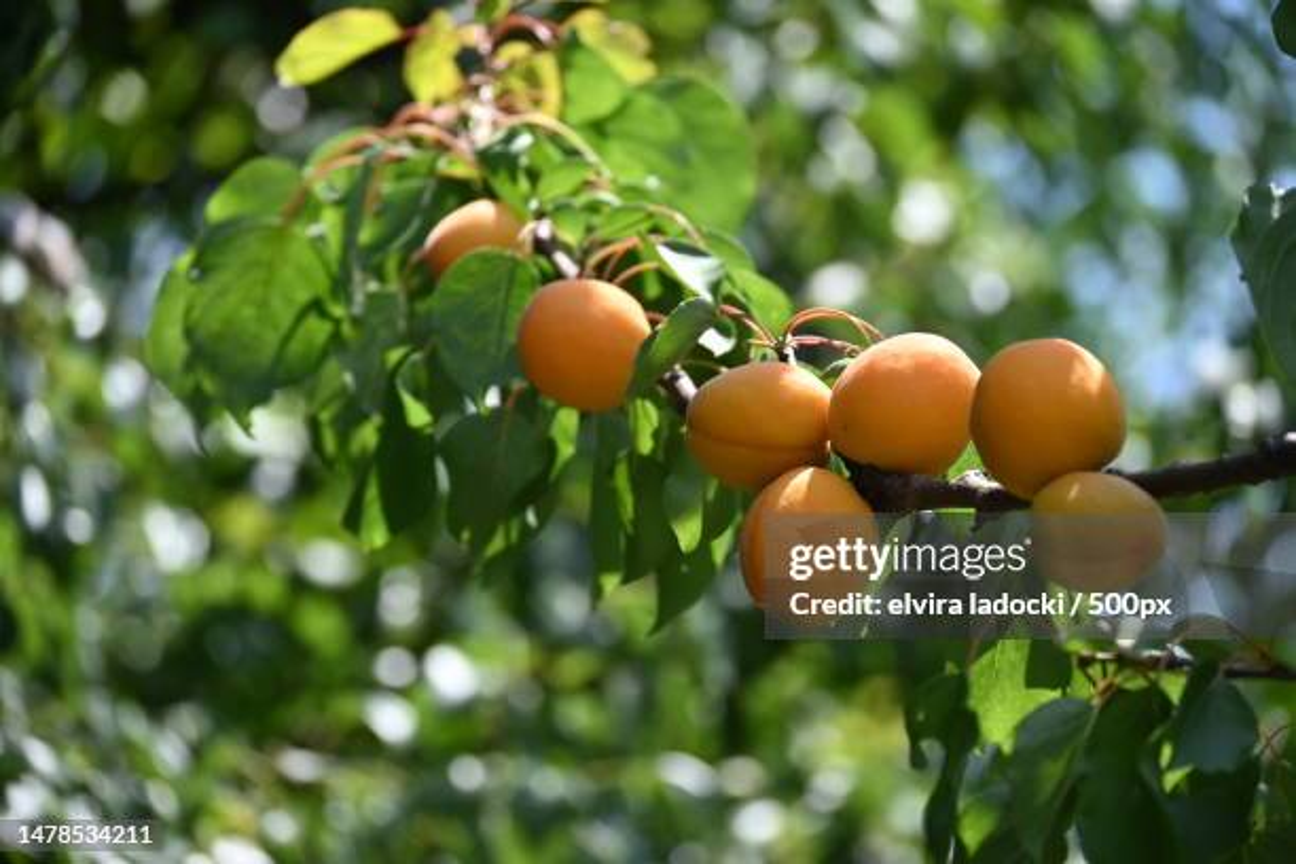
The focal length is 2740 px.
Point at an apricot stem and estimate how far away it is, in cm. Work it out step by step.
Pixel: (560, 134)
Opposite edges: (502, 115), (608, 170)
Size in pixels = √((608 − 502)² + (170 − 115)²) = 119 px
True size ≈ 4.1 cm
Distance = focal length × true size ÷ size in pixels = 2740 × 4.1 ÷ 119 = 94.4 cm
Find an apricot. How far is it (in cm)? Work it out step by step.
Pixel: (1045, 414)
Opposite edges: (981, 454), (1110, 375)
Size in pixels = √((1110 − 981)² + (454 − 375)²) = 151 px
True size ≈ 3.9 cm
Distance = focal length × true size ÷ size in pixels = 2740 × 3.9 ÷ 151 = 70.8 cm
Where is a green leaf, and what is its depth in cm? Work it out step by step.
Pixel: (257, 312)
Opposite edges: (246, 407), (265, 225)
Size in pixels = √((265 − 246)² + (407 − 225)²) = 183 px
True size ≈ 6.2 cm
Distance = focal length × true size ÷ size in pixels = 2740 × 6.2 ÷ 183 = 92.8 cm
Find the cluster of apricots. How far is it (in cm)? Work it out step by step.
Pixel: (856, 416)
Opposite edges: (424, 257), (1155, 505)
Size in pixels = √((1155 − 424)² + (505 − 257)²) = 772 px
True size ≈ 20.5 cm
Distance = focal length × true size ÷ size in pixels = 2740 × 20.5 ÷ 772 = 72.8 cm
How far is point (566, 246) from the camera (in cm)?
91.3
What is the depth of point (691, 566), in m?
0.882
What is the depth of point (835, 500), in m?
0.720
